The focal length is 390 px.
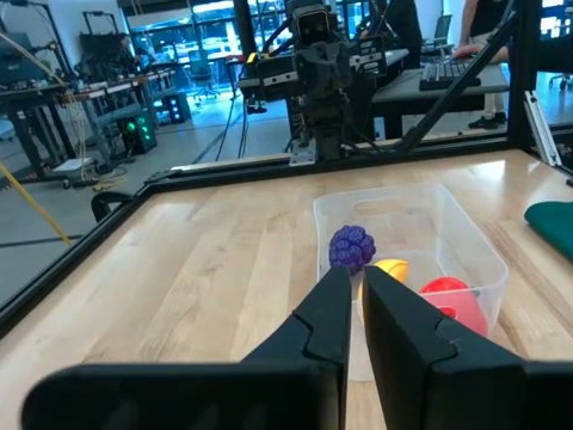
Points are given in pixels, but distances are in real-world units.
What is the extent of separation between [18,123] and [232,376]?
493.7 centimetres

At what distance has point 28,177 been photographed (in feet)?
15.115

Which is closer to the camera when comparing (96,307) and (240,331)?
(240,331)

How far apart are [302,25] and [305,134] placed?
29.1 centimetres

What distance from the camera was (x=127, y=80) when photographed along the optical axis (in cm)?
460.2

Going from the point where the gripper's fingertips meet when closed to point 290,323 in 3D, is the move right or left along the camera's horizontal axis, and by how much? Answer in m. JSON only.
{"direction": "left", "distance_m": 0.020}

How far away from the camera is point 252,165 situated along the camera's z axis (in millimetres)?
830

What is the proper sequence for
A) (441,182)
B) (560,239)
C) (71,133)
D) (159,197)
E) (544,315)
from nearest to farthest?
(544,315)
(560,239)
(441,182)
(159,197)
(71,133)

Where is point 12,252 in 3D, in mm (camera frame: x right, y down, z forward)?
(-1923, 266, 2901)

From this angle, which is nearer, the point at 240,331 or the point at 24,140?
the point at 240,331

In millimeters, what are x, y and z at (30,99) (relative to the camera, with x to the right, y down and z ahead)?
(-2455, -1113, 3964)

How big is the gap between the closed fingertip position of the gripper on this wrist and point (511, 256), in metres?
0.365

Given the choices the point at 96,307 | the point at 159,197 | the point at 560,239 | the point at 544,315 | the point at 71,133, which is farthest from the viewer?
the point at 71,133

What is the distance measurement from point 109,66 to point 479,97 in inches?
183.29

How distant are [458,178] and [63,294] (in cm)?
58.9

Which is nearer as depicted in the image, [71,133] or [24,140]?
[24,140]

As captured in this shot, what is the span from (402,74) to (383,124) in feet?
1.350

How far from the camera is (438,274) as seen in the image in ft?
1.296

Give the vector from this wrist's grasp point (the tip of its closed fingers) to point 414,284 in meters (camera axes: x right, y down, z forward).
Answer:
(0.112, 0.052, 0.277)

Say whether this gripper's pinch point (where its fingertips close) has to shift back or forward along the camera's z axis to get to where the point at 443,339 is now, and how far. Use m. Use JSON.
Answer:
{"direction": "back", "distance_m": 0.045}

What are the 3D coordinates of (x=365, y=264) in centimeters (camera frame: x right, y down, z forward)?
(8.3, 5.1, 39.5)

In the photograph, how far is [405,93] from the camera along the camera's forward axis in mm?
1046

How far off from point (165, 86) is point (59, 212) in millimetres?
2165

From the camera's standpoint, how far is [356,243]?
39.1cm

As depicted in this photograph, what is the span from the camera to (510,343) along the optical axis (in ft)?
0.958

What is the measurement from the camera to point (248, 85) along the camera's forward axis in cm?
55.5

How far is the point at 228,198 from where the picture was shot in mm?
702
